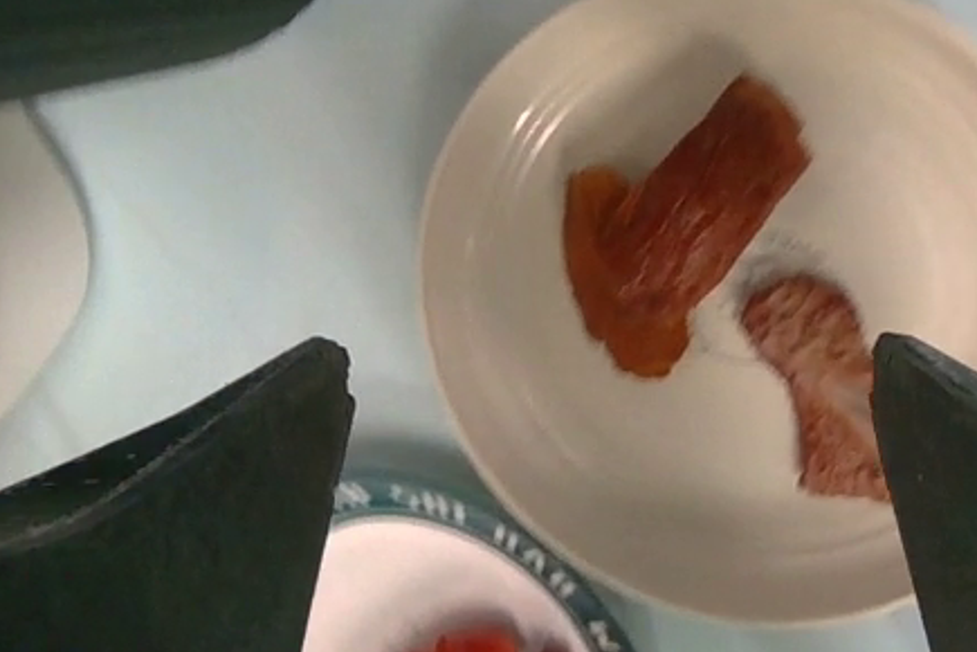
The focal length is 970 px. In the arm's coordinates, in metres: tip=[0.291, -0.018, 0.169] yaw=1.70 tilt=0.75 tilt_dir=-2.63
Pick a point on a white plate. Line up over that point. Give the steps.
White plate: pixel (641, 468)
Spot straight below the gripper: (763, 217)
Offset right in the picture ≈ -0.042 m
Offset up in the picture ≈ -0.090 m
Picture right, in the arm's axes = (cos(yaw), sin(yaw)) = (cos(1.70), sin(1.70)) = (-0.129, 0.992)
Picture up, in the arm's axes = (-sin(yaw), cos(yaw)) = (-0.992, -0.129)
Move = offset right × picture right + offset up × picture up = -0.042 × (-0.129, 0.992) + (-0.090) × (-0.992, -0.129) = (0.095, -0.030) m
New position = tip + move = (0.291, -0.018) + (0.095, -0.030) = (0.386, -0.048) m
Length of the move = √(0.095² + (-0.030)²) = 0.100 m
Lined up already (within 0.02 m)? 0.100 ≥ 0.02, so no
